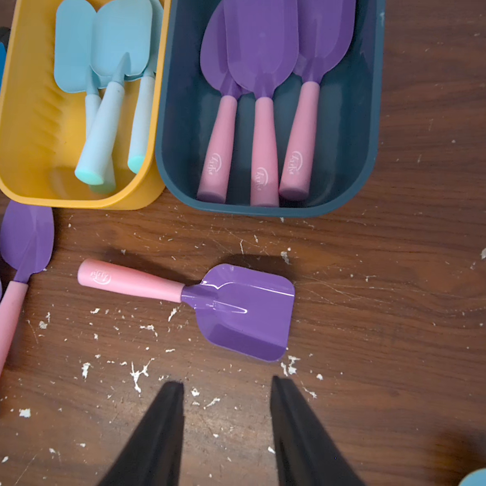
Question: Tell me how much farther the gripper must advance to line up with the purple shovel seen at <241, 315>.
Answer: 13.4 centimetres ahead.

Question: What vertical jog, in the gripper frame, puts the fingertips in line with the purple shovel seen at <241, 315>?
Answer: Shift 8.3 centimetres down.

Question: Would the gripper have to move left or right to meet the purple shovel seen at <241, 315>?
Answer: The answer is right.

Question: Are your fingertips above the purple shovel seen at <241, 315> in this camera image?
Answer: No.

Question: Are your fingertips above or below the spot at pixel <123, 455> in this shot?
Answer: In the shot, the fingertips are above the spot at pixel <123, 455>.

